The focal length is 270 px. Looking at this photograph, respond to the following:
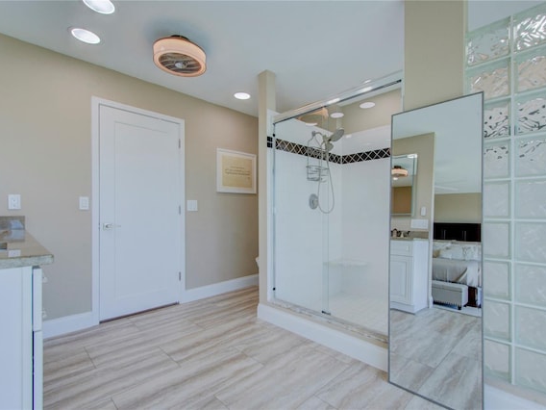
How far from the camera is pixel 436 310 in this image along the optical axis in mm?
1578

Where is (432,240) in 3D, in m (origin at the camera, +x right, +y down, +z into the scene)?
(0.94, 0.21, 1.59)

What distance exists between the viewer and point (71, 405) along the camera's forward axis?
4.98 ft

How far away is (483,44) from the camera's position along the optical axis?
1528 mm

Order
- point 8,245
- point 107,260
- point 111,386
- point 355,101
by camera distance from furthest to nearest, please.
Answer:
point 355,101 > point 107,260 > point 111,386 > point 8,245

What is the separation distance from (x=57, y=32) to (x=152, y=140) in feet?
3.65

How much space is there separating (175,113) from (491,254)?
3.13m

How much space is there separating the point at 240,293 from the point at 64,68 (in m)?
2.96

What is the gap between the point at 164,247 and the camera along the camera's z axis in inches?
119

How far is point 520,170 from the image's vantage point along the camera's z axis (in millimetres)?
1403

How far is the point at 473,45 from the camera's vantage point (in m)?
1.55

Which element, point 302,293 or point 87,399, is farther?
point 302,293

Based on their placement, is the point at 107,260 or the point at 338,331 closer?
the point at 338,331

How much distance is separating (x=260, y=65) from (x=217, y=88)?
67 centimetres

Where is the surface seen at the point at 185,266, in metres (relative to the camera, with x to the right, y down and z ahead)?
(-1.03, 0.72, 3.19)

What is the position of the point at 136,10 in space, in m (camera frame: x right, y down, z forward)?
(-0.92, -1.32, 1.85)

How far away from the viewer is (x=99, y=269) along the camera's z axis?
2590 millimetres

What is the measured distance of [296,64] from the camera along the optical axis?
8.38ft

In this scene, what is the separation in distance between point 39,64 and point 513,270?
144 inches

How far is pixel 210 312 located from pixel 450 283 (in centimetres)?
225

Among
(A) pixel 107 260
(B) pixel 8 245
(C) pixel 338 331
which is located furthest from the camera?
(A) pixel 107 260

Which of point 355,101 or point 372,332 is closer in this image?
point 372,332

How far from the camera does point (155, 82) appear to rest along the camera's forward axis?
2.93 metres
